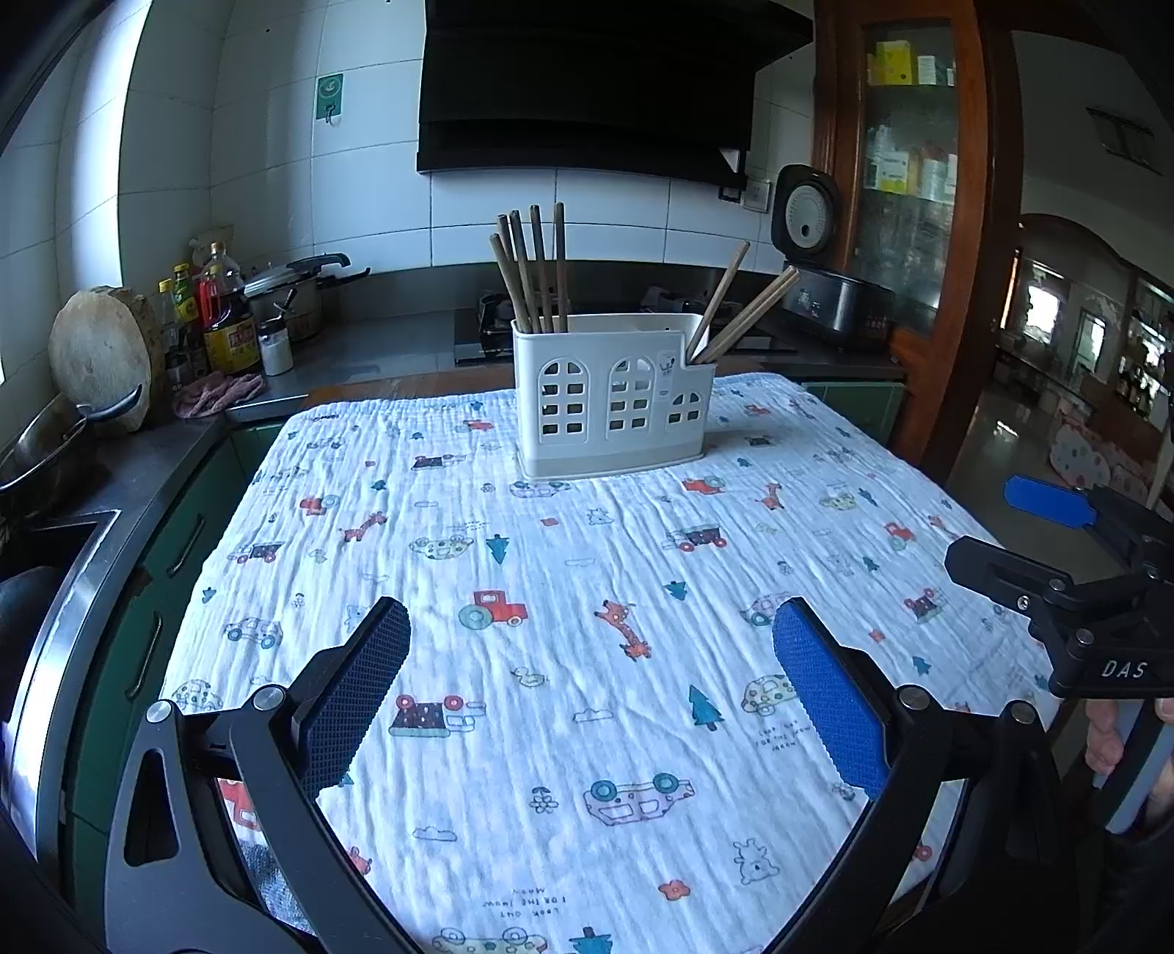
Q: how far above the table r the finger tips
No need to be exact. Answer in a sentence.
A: The tool tip's height over the table is 14 centimetres.
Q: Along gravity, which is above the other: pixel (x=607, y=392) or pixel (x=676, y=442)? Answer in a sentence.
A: The one that's higher is pixel (x=607, y=392).
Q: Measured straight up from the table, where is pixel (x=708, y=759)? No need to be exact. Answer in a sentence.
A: Relative to the table, the height of pixel (x=708, y=759) is 0 centimetres.
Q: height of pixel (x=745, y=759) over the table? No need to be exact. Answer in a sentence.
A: Relative to the table, the height of pixel (x=745, y=759) is 0 centimetres.
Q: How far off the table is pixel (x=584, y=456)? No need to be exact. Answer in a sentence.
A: Measured up from the table, pixel (x=584, y=456) is at 2 centimetres.
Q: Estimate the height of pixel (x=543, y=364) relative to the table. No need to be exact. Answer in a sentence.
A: Pixel (x=543, y=364) is 11 centimetres above the table.
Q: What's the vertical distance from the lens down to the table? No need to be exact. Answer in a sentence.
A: The lens's height over the table is 24 centimetres.
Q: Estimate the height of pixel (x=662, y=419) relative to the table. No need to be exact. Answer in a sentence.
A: Relative to the table, the height of pixel (x=662, y=419) is 5 centimetres.
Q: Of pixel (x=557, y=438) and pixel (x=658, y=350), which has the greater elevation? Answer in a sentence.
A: Of pixel (x=557, y=438) and pixel (x=658, y=350), pixel (x=658, y=350) is higher.
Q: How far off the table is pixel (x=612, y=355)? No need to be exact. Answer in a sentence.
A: Relative to the table, the height of pixel (x=612, y=355) is 12 centimetres.
